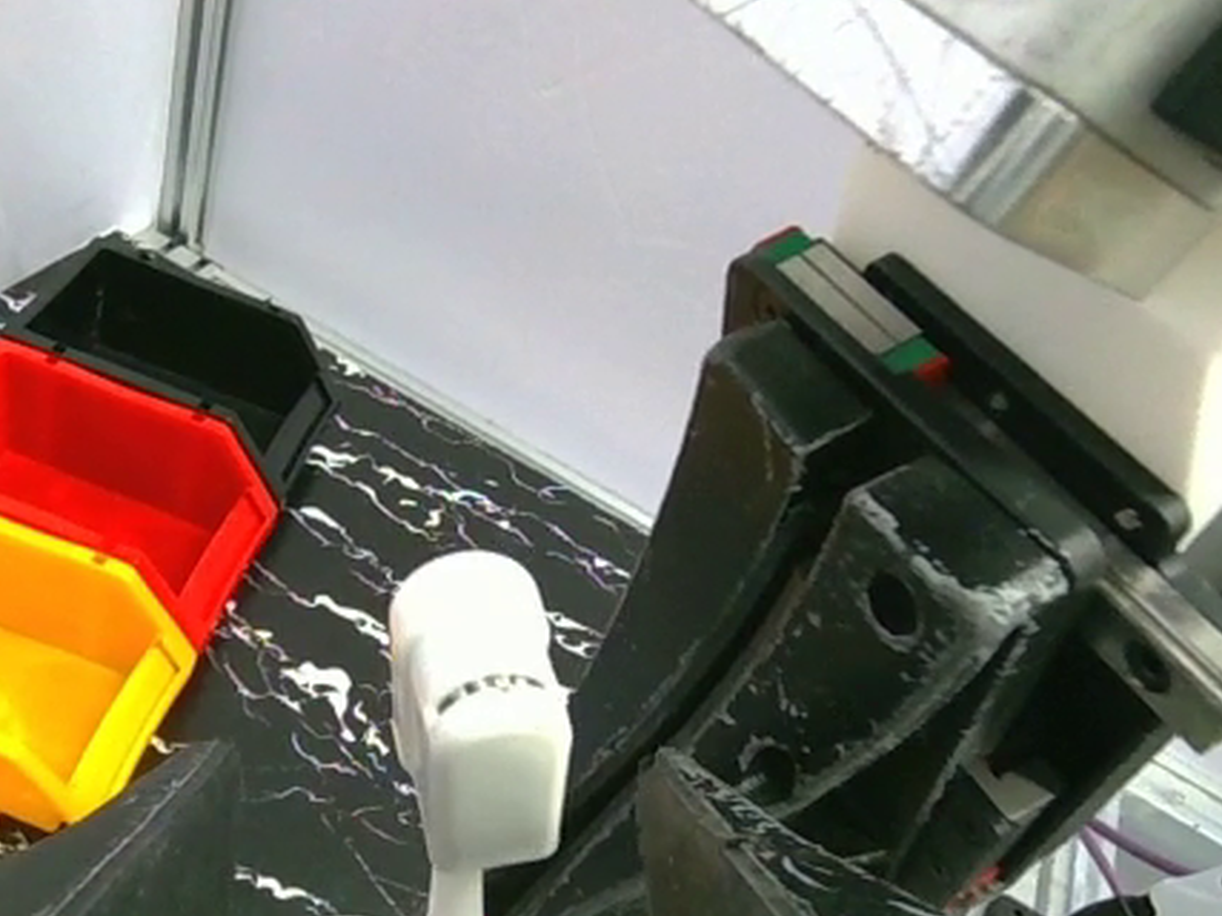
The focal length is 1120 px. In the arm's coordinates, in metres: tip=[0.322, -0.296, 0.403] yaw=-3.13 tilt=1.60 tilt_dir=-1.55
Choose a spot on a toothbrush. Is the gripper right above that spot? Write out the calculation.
Toothbrush: at (482, 745)
Going straight down, the gripper lands: below the picture
Offset right in the picture ≈ -0.005 m
Offset up in the picture ≈ -0.024 m (measured in the arm's xy plane; from this camera angle, the point appears above the landing spot)
Picture right, in the arm's axes = (cos(yaw), sin(yaw)) = (cos(-3.13), sin(-3.13)) = (-1.000, -0.012)
Picture up, in the arm's axes = (-sin(yaw), cos(yaw)) = (0.012, -1.000)
Move = offset right * picture right + offset up * picture up = -0.005 * (-1.000, -0.012) + (-0.024) * (0.012, -1.000) = (0.005, 0.024) m
Goal = tip + move = (0.322, -0.296) + (0.005, 0.024) = (0.327, -0.272) m
Length of the move = sqrt(0.005^2 + 0.024^2) = 0.025 m
Lined up (within 0.02 m)? 0.025 >= 0.02, so no
